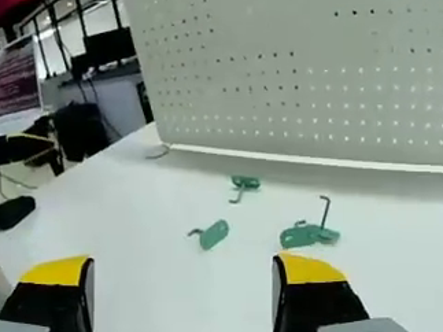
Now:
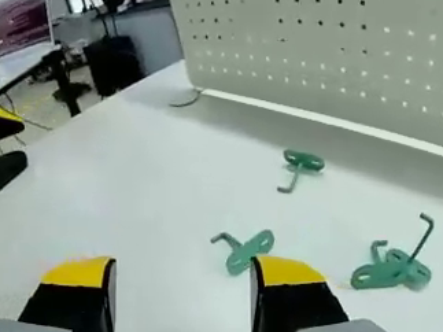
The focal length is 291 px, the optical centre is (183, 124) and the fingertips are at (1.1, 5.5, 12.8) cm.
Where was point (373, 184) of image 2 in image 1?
[296, 190]
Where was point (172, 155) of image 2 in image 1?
[152, 191]
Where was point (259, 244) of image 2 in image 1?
[218, 231]
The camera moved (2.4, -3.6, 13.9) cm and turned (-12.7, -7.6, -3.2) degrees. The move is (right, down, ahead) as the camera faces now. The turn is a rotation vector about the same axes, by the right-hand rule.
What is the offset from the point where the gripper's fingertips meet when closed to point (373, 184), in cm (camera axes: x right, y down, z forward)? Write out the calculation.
Match in image 1: (296, 190)
Lens distortion: large, but it mostly cancels out here
With the camera's turn undone = (296, 190) rotated by (12.7, 7.6, 3.2) degrees = (337, 134)
Shift in y = 134 - 184 = -50 px
Pixels from centre = 134 - 124 = 10 px
Depth = (focal length * move down - pixels from centre * move ahead) / shift = (291 * (-3.6) - 10 * 13.9) / (-50) = (-1047.6 - 139) / (-50) = -1186.6 / (-50) = 23.7 cm
Right of the camera ~ 18.7 cm
Down from the camera ~ 6.0 cm
Offset = (right, down, depth) - fingertips = (18.7, 6.0, 23.7) - (1.1, 5.5, 12.8) = (17.6, 0.5, 10.9) cm
Between the fingers? no
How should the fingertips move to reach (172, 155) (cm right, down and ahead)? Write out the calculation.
Match in image 1: (152, 191)
Lens distortion: too large to triangulate
Depth by eye ~ 35.5 cm
Right of the camera = (x - centre x) * depth / focal length = (172 - 183) * 35.5 / 291 = -1.3 cm
Down from the camera = (y - centre y) * depth / focal length = (155 - 124) * 35.5 / 291 = 3.8 cm
Offset = (right, down, depth) - fingertips = (-1.3, 3.8, 35.5) - (1.1, 5.5, 12.8) = (-2.4, -1.7, 22.7) cm
Between the fingers? no
